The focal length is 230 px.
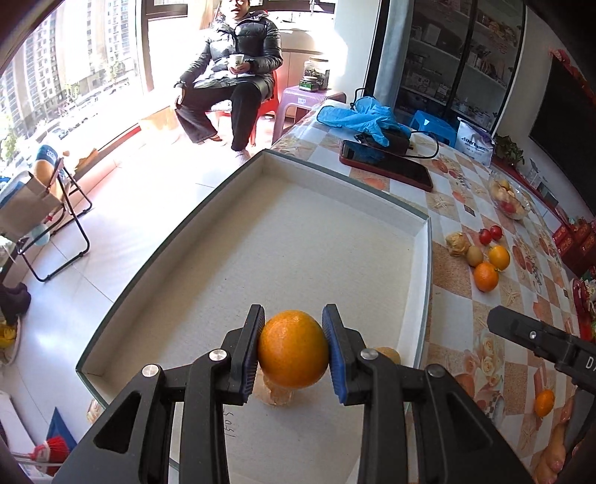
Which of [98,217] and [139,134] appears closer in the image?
[98,217]

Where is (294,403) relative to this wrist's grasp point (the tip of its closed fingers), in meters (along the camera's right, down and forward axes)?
(0.001, 0.067, 0.002)

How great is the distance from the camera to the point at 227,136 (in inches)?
55.49

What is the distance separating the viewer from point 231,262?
7.59 inches

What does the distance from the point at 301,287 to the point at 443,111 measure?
6.399 ft

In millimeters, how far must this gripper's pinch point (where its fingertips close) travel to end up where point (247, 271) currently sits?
73

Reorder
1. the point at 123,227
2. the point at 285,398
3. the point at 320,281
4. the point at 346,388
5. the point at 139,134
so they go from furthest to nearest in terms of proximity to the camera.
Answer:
the point at 139,134 > the point at 123,227 > the point at 320,281 > the point at 285,398 > the point at 346,388

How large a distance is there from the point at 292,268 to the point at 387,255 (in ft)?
0.325

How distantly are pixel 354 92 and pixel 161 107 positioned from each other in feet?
4.236

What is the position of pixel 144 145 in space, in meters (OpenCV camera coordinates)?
(-1.156, -0.851, 1.369)

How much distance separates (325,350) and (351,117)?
40.9 centimetres

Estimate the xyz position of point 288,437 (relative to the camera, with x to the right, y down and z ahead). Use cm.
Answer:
(-0.2, 12.3, 11.7)

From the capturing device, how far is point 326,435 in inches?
4.72

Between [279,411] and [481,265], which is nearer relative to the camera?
[279,411]

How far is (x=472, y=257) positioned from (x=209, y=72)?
1.500m

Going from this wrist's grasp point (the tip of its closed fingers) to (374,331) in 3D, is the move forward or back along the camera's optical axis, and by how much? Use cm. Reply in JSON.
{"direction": "forward", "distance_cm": 4.0}

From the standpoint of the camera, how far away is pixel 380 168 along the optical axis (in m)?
0.312

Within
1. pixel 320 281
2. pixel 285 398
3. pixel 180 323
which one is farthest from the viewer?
pixel 320 281

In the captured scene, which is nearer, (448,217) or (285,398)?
(285,398)

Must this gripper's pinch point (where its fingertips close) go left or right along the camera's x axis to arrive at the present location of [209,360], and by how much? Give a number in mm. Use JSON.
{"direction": "left", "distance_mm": 30}

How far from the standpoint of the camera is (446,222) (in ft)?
0.883

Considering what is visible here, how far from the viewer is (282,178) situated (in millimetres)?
263

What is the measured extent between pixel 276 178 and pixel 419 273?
191mm

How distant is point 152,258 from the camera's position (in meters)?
0.150

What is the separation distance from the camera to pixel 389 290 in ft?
0.639

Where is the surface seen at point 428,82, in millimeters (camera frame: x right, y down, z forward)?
(1038, -1310, 1138)

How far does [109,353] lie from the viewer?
0.121 metres
